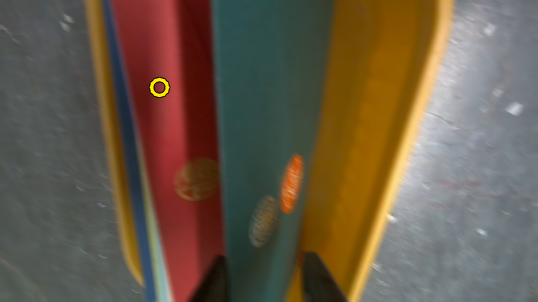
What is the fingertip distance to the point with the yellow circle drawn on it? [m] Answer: 0.084 m.
